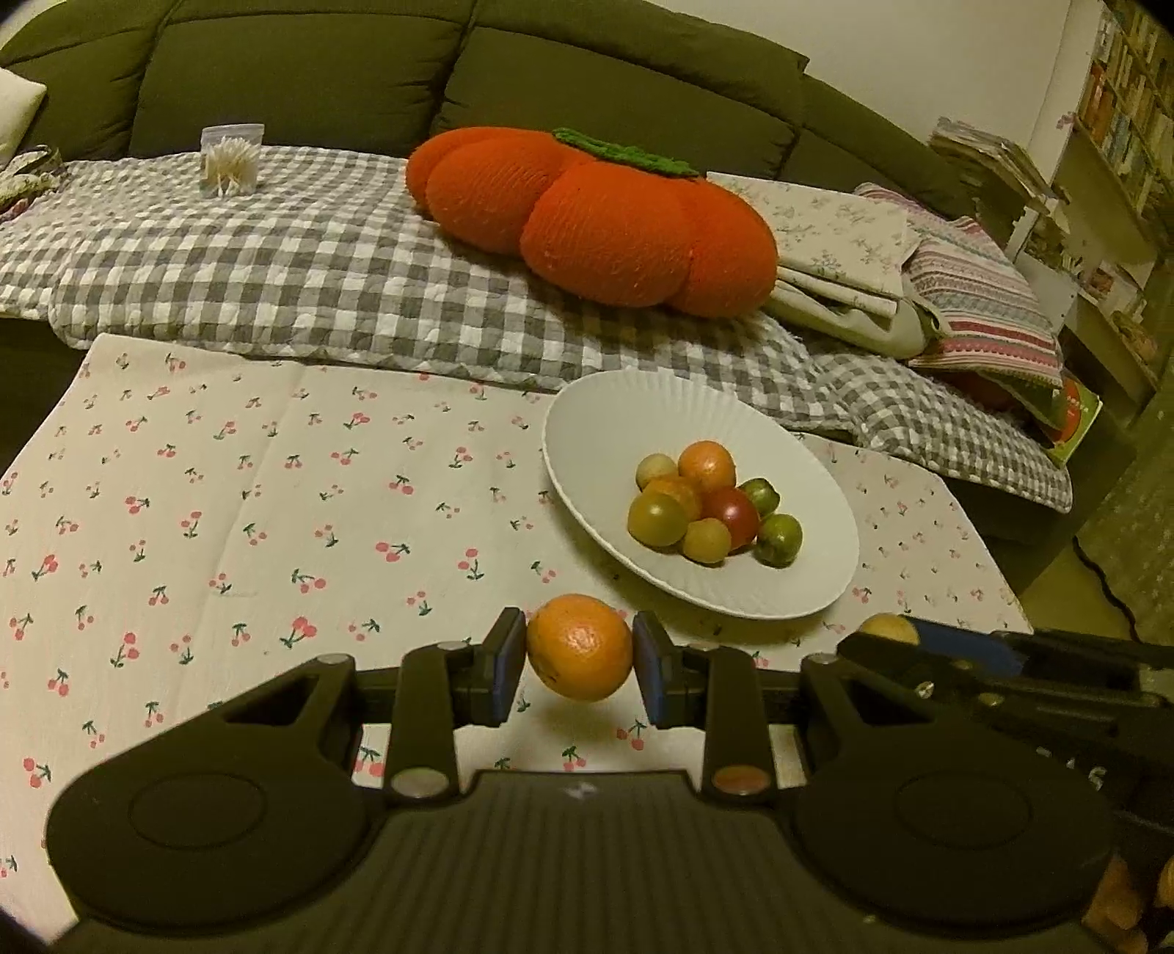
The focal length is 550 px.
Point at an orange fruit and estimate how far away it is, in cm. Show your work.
Pixel: (579, 646)
Edges: (580, 594), (580, 701)
Apparent span = 701 − 594 = 107 px
Real span ≈ 3.1 cm
Distance from the camera = focal length × real span ÷ apparent span = 550 × 3.1 ÷ 107 = 15.9 cm
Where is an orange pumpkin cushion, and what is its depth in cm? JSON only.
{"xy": [608, 219], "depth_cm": 35.6}
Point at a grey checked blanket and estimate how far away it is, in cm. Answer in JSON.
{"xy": [293, 271], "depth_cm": 33.6}
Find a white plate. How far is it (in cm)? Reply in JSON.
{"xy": [587, 434], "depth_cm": 33.4}
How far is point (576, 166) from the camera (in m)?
0.378
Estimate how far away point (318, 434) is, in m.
0.304
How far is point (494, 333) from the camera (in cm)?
37.8
